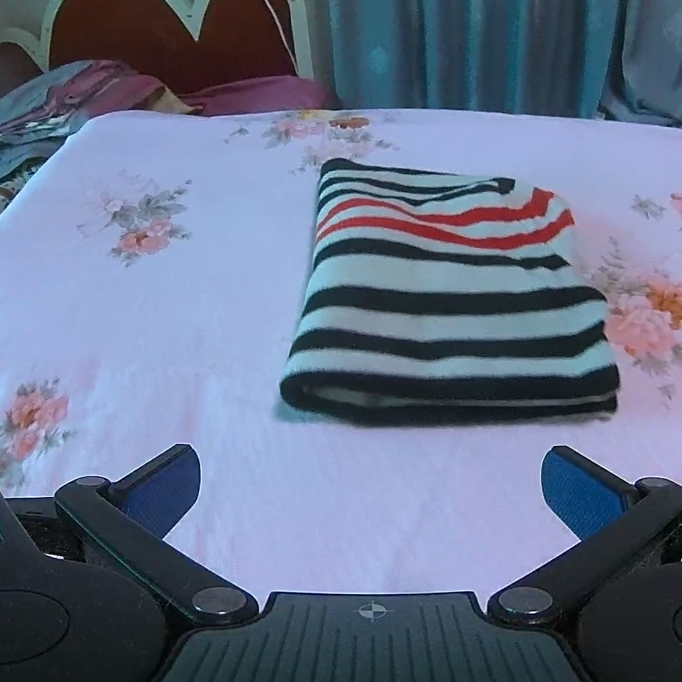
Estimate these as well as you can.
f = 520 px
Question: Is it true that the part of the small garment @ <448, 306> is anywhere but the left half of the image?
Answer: Yes

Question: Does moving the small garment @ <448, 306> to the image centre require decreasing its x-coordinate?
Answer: Yes

